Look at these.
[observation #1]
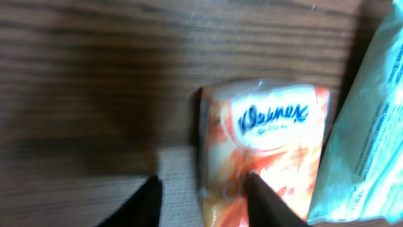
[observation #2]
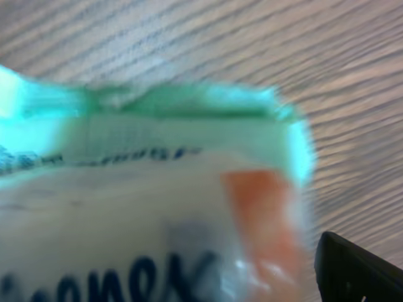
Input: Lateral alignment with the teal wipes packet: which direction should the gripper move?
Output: Left.
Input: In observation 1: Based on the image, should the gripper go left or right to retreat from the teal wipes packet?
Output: Left.
